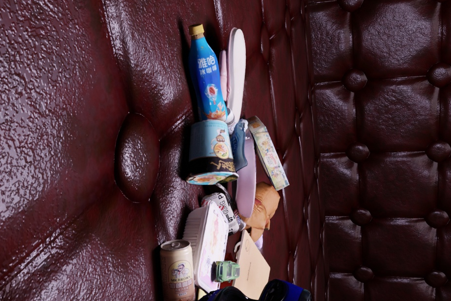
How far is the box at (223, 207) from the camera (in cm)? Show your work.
Opposite edges: (207, 188), (233, 234)
True size ≈ 12.5 cm
Size in pixels = sqrt((233 - 207)^2 + (234 - 188)^2) = 53 px
Focal length ≈ 450 px
Depth = focal length * true size / size in pixels = 450 * 12.5 / 53 = 106.1 cm
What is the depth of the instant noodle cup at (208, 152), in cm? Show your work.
Opposite edges: (211, 119), (211, 185)
True size ≈ 13.7 cm
Size in pixels = 185 - 119 = 66 px
Depth = focal length * true size / size in pixels = 450 * 13.7 / 66 = 93.4 cm
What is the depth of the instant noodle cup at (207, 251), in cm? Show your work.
Opposite edges: (211, 201), (198, 286)
True size ≈ 18.0 cm
Size in pixels = sqrt((211 - 198)^2 + (286 - 201)^2) = 86 px
Depth = focal length * true size / size in pixels = 450 * 18.0 / 86 = 94.2 cm
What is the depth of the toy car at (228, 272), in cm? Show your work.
Opposite edges: (213, 270), (239, 270)
True size ≈ 5.4 cm
Size in pixels = 239 - 213 = 26 px
Depth = focal length * true size / size in pixels = 450 * 5.4 / 26 = 93.5 cm
